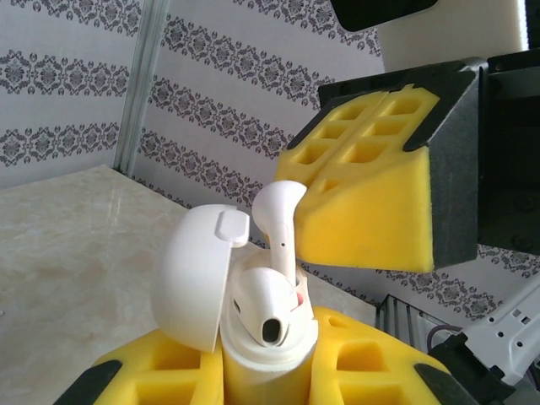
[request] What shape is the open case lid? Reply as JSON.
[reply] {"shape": "rounded dome"}
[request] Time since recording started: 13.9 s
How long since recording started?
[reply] 13.9 s
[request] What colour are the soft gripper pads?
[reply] Bright yellow
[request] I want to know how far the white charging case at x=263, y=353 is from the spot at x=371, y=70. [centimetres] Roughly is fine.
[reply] 66 cm
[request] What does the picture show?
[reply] Yellow-padded gripper fingers hold an open white earbud case with earbuds in it, near a pale marbled surface and patterned walls.
